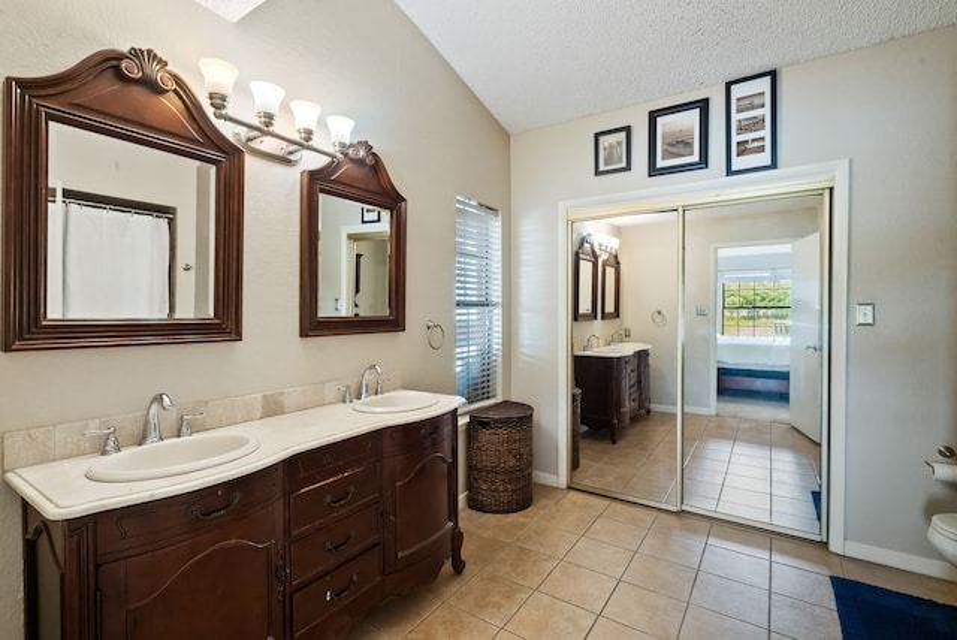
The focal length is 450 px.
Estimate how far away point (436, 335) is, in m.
2.882
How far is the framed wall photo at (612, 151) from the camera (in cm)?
318.2
